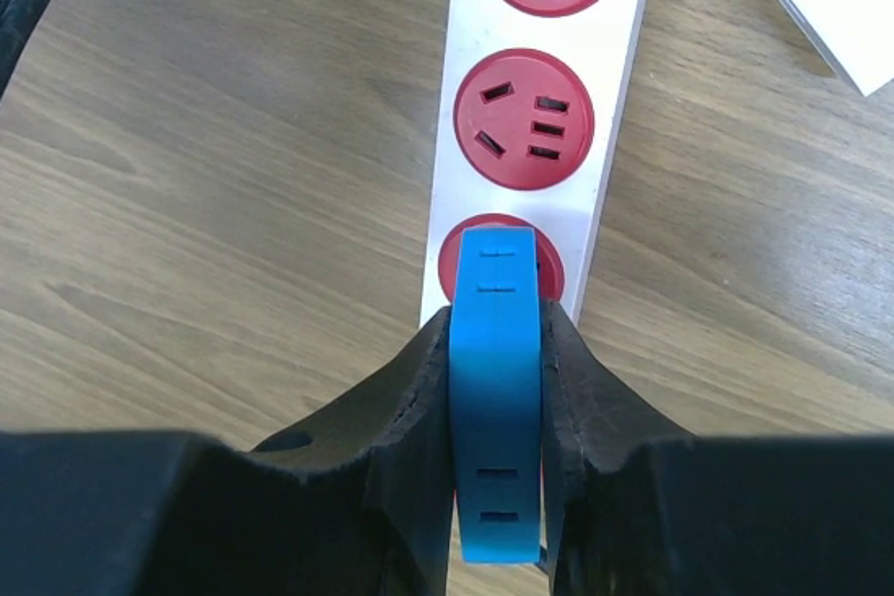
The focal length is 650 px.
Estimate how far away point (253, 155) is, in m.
0.222
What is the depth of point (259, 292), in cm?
24.5
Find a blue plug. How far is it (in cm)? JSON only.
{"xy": [497, 394], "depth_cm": 11.3}
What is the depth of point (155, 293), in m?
0.257
